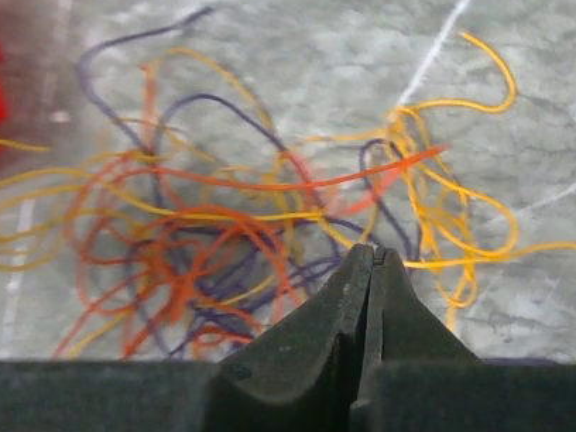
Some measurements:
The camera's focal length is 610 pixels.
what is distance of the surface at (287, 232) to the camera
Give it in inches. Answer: 10.9 inches
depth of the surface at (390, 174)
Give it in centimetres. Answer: 26.2 centimetres
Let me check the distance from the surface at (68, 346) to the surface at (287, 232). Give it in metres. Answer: 0.121 metres
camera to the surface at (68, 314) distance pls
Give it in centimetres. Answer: 31.5 centimetres
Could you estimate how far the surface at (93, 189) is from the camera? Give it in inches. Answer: 12.2 inches
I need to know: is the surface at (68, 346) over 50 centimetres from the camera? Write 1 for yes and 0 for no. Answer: 0
